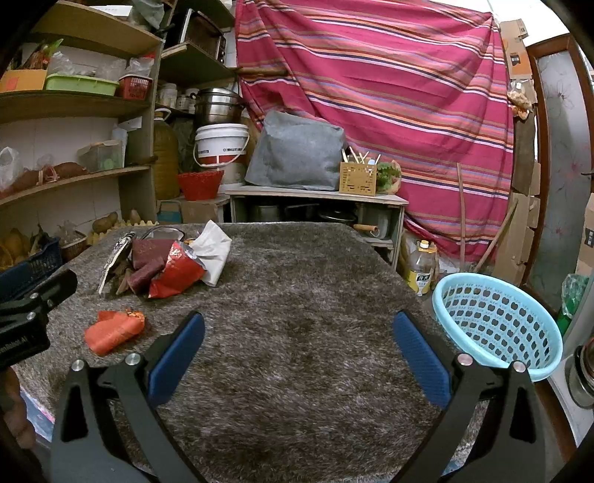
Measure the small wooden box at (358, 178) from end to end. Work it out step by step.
True span ≈ 14.8 cm
Edge pixels: (339, 177), (376, 180)
Span in the image = √((376 - 339)² + (180 - 177)²) = 37 px
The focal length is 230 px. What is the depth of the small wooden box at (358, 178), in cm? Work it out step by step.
Depth = focal length × true span / span in the image = 230 × 14.8 / 37 = 92.0 cm
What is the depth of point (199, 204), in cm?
84.7
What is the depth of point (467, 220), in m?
1.161
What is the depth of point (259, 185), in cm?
111.1
